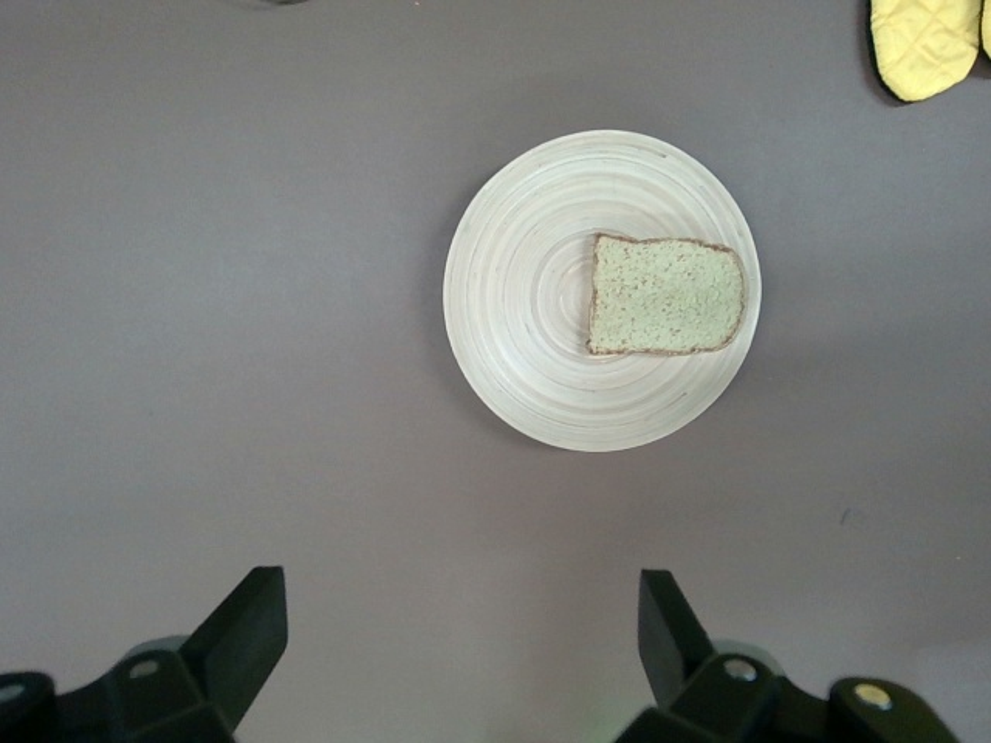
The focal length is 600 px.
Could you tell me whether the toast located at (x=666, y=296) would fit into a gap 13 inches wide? Yes
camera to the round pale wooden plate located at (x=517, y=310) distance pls 23.3 inches
